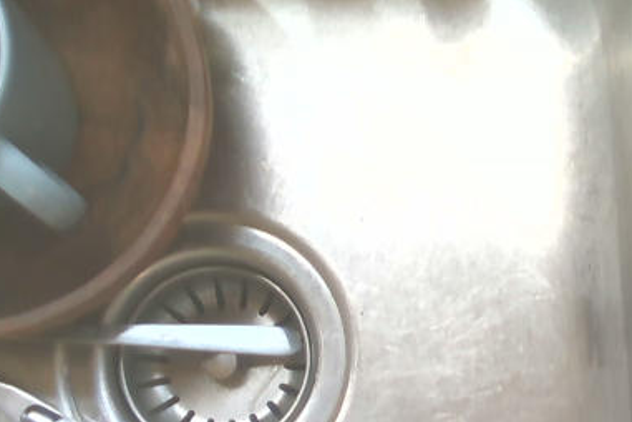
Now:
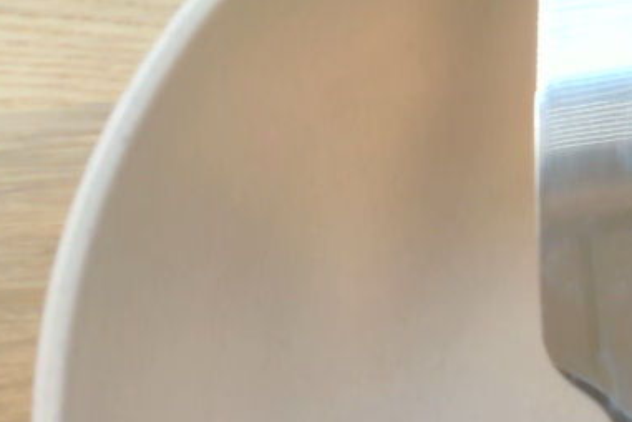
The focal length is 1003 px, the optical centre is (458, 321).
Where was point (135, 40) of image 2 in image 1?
out of view
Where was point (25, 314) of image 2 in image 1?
out of view
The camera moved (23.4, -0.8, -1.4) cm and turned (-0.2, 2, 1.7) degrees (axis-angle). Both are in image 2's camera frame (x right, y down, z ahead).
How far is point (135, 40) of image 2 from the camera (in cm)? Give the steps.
Same point in image 1: out of view, so can't triangulate
Depth ≈ 23.0 cm
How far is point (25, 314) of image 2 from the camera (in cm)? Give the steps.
Same point in image 1: out of view, so can't triangulate
Depth ≈ 22.6 cm
